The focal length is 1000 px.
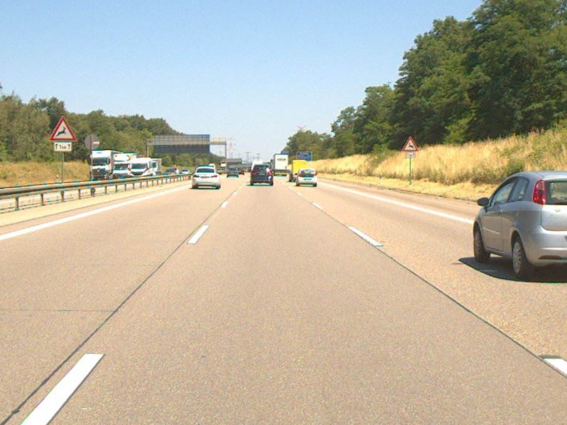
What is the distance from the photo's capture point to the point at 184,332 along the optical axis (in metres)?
9.20

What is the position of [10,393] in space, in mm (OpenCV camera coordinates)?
(-1809, 1140, 6697)

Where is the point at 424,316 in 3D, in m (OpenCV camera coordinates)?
(1.45, 1.01, 10.39)

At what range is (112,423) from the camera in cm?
606

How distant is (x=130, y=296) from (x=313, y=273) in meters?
3.37

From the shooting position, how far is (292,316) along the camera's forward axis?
33.5 ft

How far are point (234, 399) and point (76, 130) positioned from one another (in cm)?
3711

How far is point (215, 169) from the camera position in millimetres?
66860

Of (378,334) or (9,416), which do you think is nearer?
(9,416)

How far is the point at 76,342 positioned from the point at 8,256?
8308mm

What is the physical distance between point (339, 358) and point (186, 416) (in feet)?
6.83

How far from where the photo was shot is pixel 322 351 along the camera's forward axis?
8.39 meters

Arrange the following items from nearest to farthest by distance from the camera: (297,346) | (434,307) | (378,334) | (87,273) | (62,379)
1. (62,379)
2. (297,346)
3. (378,334)
4. (434,307)
5. (87,273)

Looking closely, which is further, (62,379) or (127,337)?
(127,337)

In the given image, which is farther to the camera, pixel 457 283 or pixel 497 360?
pixel 457 283

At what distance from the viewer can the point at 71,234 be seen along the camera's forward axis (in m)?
21.6

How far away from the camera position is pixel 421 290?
12.6m

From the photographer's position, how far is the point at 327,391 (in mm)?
6872

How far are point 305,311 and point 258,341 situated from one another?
6.08 ft

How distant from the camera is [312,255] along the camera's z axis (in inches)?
682

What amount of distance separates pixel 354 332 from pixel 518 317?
6.63ft

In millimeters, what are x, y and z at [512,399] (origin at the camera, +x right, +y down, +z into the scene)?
(1506, 1171, 6652)

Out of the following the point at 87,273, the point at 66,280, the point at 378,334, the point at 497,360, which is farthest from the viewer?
the point at 87,273
